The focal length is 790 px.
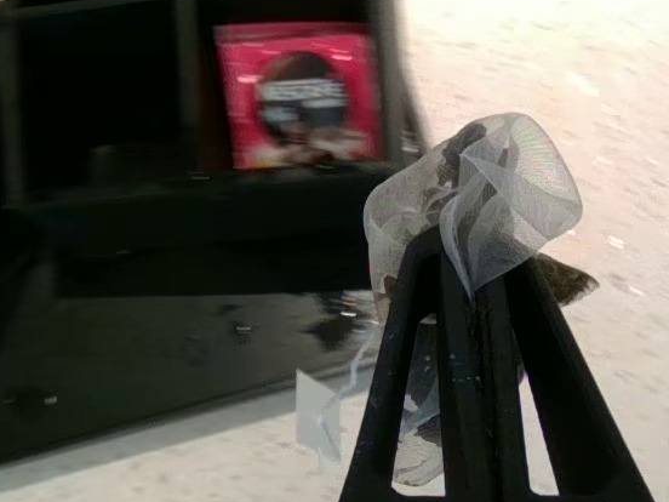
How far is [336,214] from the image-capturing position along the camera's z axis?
1.160ft

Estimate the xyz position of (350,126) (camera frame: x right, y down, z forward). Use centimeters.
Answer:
(0.9, -5.4, 34.9)

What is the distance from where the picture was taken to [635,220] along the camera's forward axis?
1.226 feet

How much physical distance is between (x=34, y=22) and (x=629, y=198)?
281mm

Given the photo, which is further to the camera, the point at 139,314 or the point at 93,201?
the point at 139,314

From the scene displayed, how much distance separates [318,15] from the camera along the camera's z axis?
1.130 feet

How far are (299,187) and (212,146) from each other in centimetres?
4.6

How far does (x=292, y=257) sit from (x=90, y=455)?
131 mm

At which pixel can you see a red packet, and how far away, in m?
(302, 93), 0.350 m

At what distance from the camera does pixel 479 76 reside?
40.9 cm

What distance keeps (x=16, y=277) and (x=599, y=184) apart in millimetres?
288

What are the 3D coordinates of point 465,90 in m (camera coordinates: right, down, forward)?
(0.070, -0.083, 0.407)

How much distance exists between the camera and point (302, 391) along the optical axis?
0.365 meters

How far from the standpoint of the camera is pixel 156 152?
0.406m

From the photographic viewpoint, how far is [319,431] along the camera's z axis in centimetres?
36.1

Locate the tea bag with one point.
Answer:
[487,186]

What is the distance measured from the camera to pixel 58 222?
35.4cm
